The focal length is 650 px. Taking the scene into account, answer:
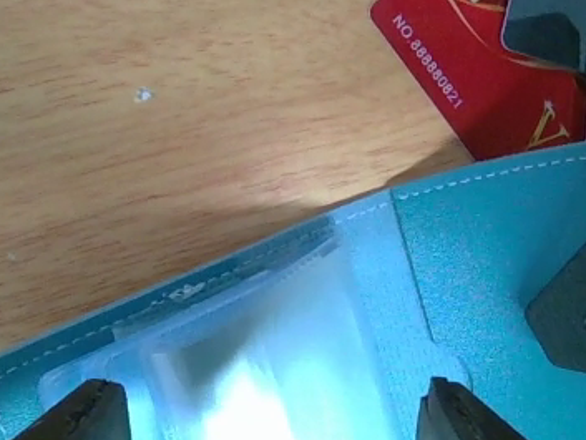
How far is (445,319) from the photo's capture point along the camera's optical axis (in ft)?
0.523

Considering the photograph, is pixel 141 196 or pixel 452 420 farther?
pixel 141 196

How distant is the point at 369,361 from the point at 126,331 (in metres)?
0.057

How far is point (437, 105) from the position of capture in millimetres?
157

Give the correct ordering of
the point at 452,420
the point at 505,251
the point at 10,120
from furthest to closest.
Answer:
1. the point at 505,251
2. the point at 10,120
3. the point at 452,420

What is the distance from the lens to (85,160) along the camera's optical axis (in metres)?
0.136

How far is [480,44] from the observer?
0.157 m

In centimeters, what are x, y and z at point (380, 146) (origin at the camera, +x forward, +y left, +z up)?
(15.5, -2.1, 1.8)

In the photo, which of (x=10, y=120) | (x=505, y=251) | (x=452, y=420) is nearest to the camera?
(x=452, y=420)

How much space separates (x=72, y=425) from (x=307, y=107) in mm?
91

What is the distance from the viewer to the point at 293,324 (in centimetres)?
14.4

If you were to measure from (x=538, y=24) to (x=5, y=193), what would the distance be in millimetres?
130

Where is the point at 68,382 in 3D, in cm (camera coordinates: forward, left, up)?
(12.9, 4.5, -3.2)

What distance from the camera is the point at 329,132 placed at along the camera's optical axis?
0.151 meters

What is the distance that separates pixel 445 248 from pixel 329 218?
0.094 feet

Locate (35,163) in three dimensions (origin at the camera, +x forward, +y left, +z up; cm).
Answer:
(13.3, 5.4, 1.2)

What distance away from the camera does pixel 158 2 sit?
13.5cm

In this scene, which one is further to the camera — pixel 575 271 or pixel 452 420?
pixel 575 271

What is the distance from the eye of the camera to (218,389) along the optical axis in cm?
13.6

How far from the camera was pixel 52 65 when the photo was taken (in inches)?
5.15

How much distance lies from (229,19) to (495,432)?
3.93 inches

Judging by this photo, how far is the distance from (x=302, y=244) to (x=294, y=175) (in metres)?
0.016

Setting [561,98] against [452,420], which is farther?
[561,98]
